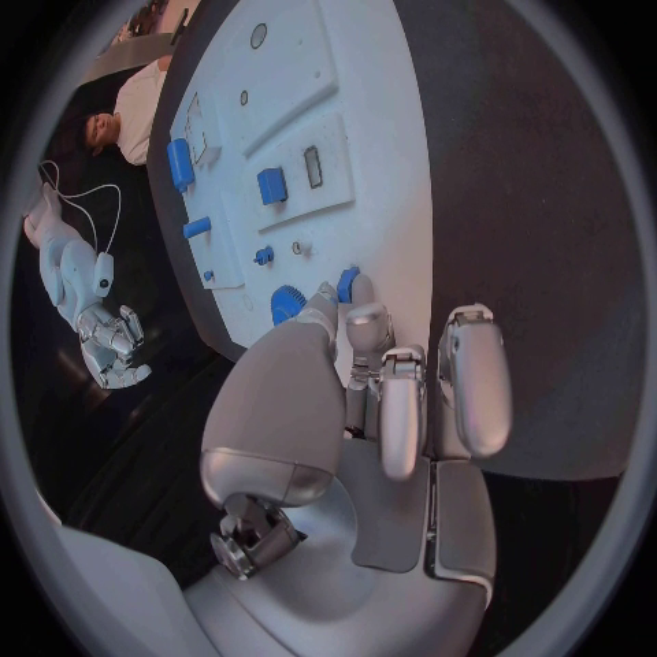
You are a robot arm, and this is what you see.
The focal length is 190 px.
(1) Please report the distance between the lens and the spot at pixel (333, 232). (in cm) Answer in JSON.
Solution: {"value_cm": 14.1}
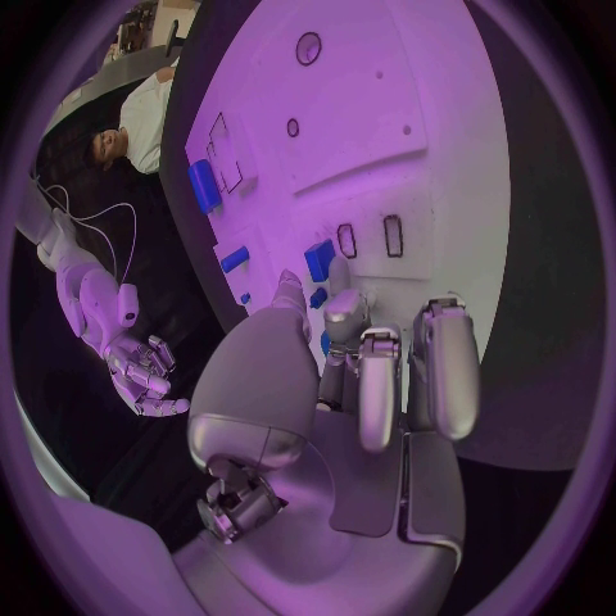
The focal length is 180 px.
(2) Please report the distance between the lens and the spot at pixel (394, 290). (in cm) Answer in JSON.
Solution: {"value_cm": 13.3}
